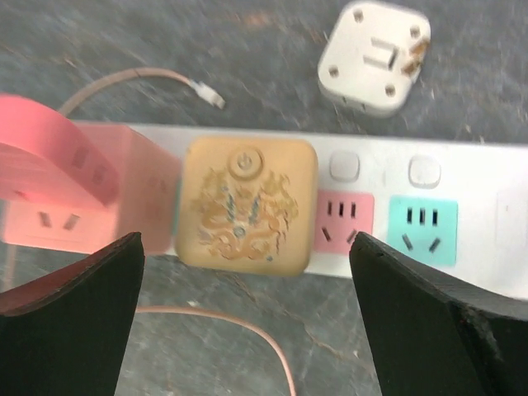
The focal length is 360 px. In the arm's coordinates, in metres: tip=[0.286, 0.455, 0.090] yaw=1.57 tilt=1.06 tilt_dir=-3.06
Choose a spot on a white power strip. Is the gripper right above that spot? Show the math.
White power strip: pixel (493, 177)
Spot straight below the gripper: (246, 239)
Offset right in the picture ≈ 0.121 m
Offset up in the picture ≈ 0.033 m
Picture right, in the arm's axes = (cos(yaw), sin(yaw)) = (cos(1.57), sin(1.57)) = (0.001, 1.000)
Picture up, in the arm's axes = (-sin(yaw), cos(yaw)) = (-1.000, 0.001)
Move = offset right × picture right + offset up × picture up = 0.121 × (0.001, 1.000) + 0.033 × (-1.000, 0.001) = (-0.033, 0.121) m
Target = tip + move = (0.286, 0.455) + (-0.033, 0.121) = (0.253, 0.576) m
Distance to move = √((-0.033)² + 0.121²) = 0.125 m
Lined up (within 0.02 m)? 0.125 ≥ 0.02, so no
